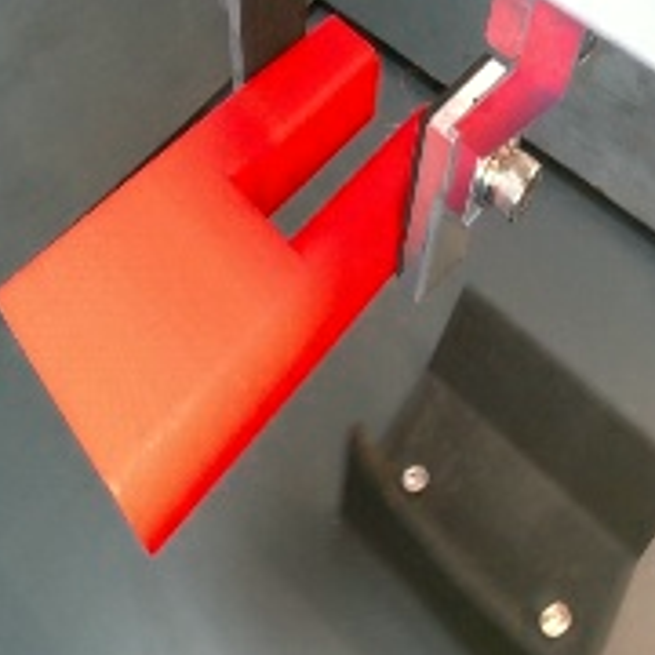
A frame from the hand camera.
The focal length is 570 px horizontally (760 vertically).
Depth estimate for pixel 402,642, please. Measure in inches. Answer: I'd say 10.4in.
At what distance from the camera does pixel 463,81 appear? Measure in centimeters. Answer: The depth is 11.3cm.
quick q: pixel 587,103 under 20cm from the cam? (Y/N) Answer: N
